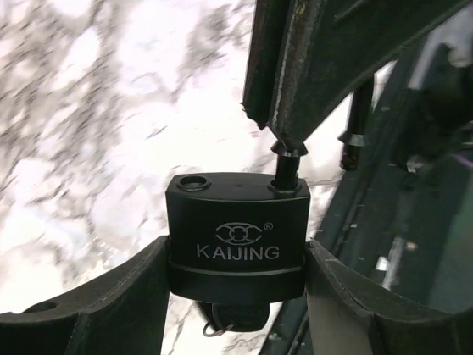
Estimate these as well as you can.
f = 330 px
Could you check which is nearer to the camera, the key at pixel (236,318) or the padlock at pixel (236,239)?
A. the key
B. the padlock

B. the padlock

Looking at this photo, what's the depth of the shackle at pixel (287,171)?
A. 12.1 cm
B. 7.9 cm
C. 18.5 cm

A. 12.1 cm

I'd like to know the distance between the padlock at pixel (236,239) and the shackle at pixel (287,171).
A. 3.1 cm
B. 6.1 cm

A. 3.1 cm

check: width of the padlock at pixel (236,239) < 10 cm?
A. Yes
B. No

A. Yes

